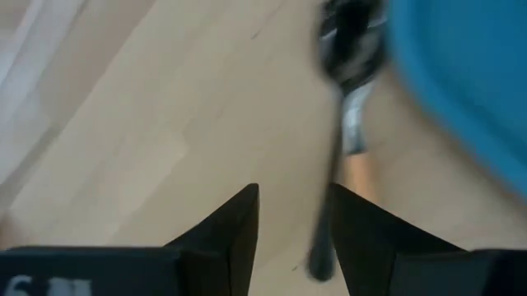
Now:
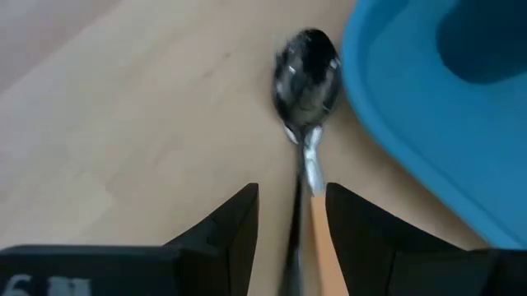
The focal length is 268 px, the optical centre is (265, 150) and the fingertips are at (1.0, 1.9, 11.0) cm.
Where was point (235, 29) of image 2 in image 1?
out of view
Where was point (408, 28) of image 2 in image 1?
out of view
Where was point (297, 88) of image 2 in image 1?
[341, 44]
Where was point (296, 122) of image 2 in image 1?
[338, 80]
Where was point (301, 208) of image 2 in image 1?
[338, 169]
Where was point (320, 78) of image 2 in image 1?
[361, 37]
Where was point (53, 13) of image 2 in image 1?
out of view
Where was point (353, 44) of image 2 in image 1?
out of view
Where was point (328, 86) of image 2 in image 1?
[371, 44]
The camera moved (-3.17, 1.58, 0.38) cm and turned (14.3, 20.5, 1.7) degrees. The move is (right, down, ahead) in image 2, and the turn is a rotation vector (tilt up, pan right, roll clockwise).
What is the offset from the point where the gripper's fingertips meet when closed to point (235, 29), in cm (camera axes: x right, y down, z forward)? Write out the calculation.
Same point in image 1: out of view, so can't triangulate
Depth ≈ 16.7 cm
Right of the camera ≈ -1.9 cm
Down from the camera ≈ -7.7 cm
Offset = (right, down, depth) - fingertips = (-1.9, -7.7, 16.7) - (1.0, 1.9, 11.0) = (-2.9, -9.6, 5.7) cm
Between the fingers? no
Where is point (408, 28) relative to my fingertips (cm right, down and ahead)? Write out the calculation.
Same point in image 1: out of view, so can't triangulate
Depth ≈ 17.8 cm
Right of the camera ≈ 9.6 cm
Down from the camera ≈ -8.3 cm
Offset = (right, down, depth) - fingertips = (9.6, -8.3, 17.8) - (1.0, 1.9, 11.0) = (8.6, -10.2, 6.8) cm
Between the fingers? no
